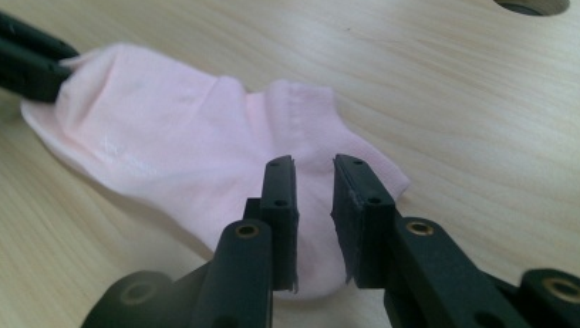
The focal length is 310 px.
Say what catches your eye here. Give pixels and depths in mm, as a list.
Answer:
- sock (164, 142): 144 mm

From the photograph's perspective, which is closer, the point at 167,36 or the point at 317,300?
the point at 317,300

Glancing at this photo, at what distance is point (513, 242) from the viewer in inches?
4.73

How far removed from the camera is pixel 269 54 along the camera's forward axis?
191 mm

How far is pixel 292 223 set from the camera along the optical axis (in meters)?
0.073

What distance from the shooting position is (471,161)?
0.142 metres

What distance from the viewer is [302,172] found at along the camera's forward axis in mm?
127

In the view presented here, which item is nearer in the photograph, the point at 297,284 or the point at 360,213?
the point at 360,213

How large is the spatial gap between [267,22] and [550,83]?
171 mm

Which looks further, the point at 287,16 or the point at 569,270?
the point at 287,16

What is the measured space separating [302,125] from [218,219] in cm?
5.9

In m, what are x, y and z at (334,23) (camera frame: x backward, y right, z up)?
(-0.207, 0.030, 0.095)

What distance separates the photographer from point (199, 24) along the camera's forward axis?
8.37 inches

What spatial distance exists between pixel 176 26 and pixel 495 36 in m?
0.209

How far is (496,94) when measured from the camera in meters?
0.165

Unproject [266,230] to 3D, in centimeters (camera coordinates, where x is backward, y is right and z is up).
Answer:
(-6.7, -0.5, -1.5)

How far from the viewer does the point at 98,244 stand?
12.5cm

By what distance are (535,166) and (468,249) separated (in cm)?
5.6
